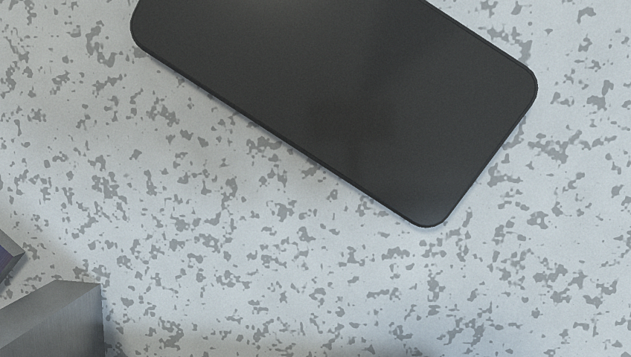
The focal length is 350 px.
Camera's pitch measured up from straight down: 11 degrees
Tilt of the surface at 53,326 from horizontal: 90 degrees
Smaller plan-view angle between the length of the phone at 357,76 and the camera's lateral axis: 32 degrees
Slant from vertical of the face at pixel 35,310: 0 degrees
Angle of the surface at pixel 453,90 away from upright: 90 degrees
